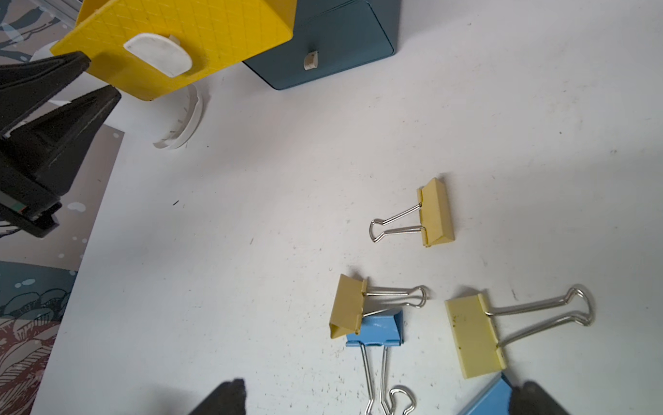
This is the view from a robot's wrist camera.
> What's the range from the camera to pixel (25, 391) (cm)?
About 62.1 cm from the camera.
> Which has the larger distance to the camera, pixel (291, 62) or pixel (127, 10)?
Pixel (291, 62).
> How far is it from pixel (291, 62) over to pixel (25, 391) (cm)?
Just about 68.0 cm.
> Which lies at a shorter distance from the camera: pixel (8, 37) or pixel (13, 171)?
The nearer one is pixel (13, 171).
